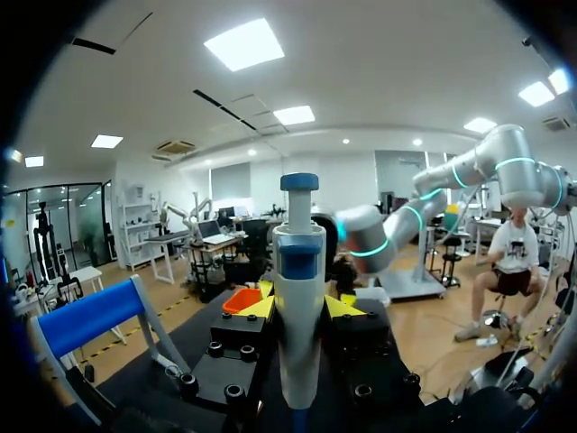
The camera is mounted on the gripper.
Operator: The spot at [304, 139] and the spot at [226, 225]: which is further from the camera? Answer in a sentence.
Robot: The spot at [226, 225] is deeper.
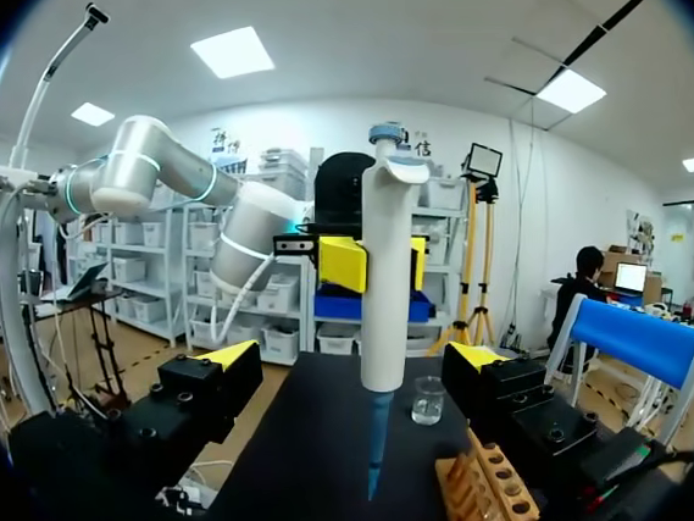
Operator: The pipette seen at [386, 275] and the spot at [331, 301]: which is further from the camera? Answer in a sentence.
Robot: The spot at [331, 301] is deeper.
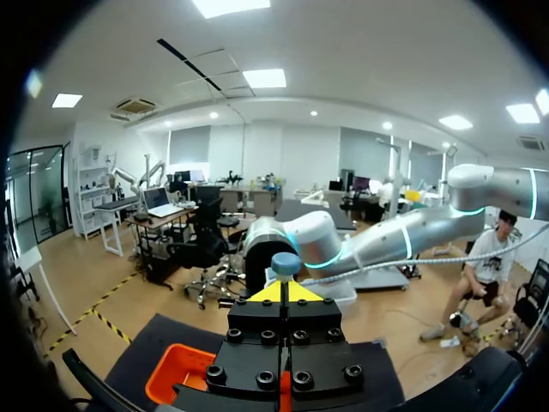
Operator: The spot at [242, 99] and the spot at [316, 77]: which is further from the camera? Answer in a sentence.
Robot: The spot at [242, 99] is deeper.
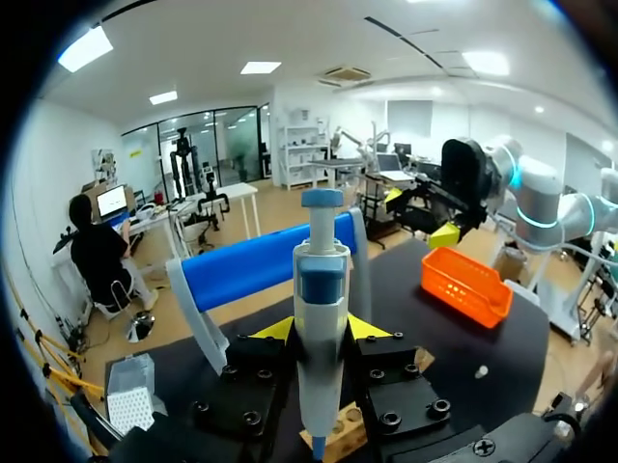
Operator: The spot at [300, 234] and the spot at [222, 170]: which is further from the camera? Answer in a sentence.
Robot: The spot at [222, 170] is deeper.
